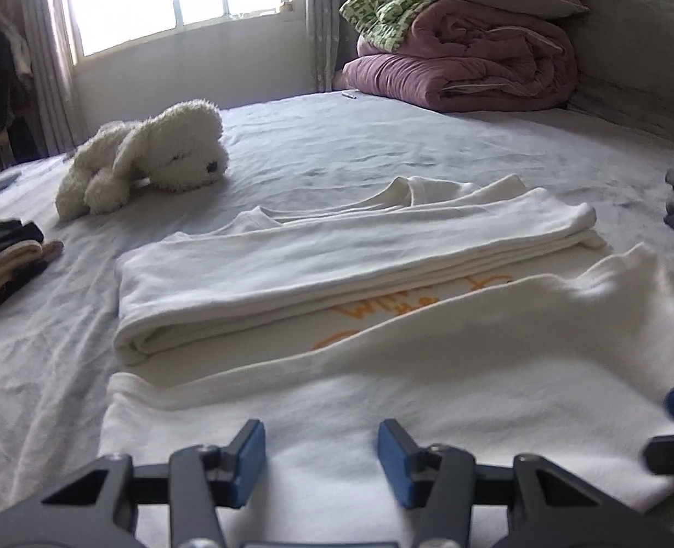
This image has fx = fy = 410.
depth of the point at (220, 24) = 2042 mm
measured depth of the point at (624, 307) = 197 mm
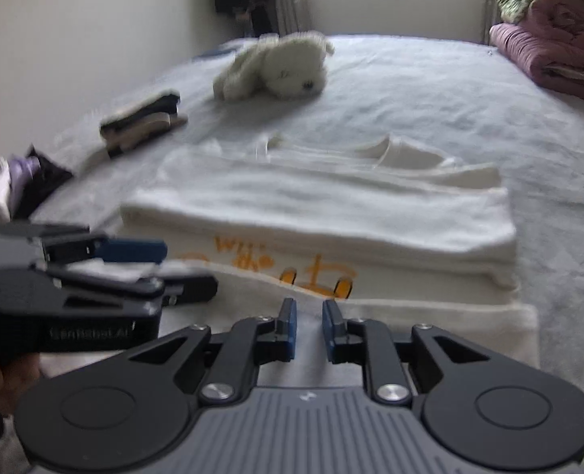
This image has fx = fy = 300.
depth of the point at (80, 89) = 1291 mm
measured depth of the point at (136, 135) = 438 mm
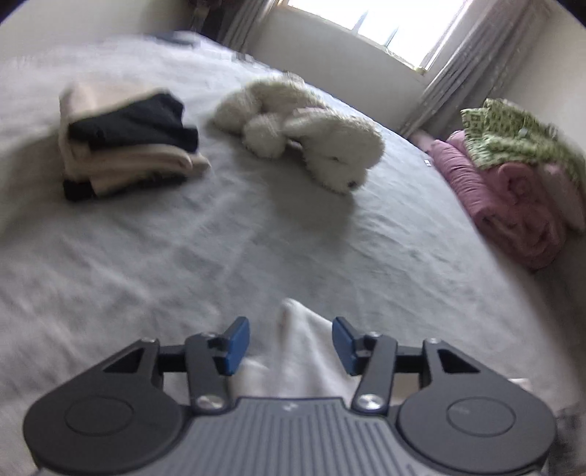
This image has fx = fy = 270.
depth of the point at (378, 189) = 493 mm
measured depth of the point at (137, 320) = 150 mm
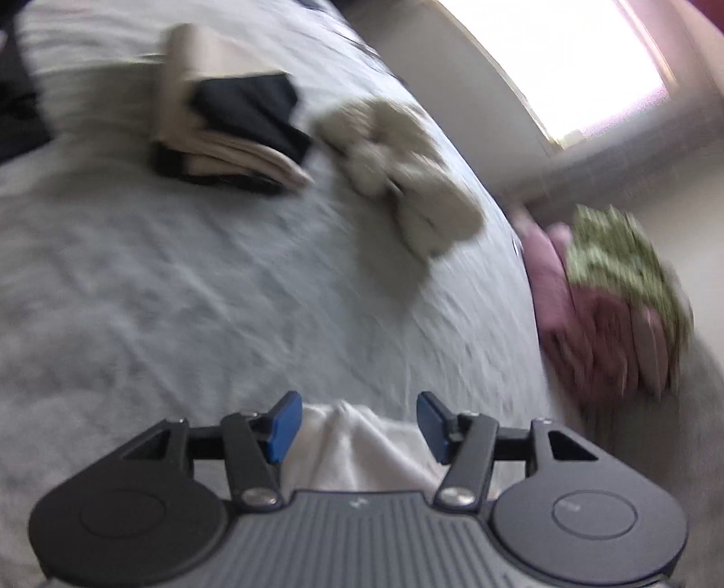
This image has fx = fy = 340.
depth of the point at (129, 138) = 181 mm
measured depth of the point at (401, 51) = 1723 mm
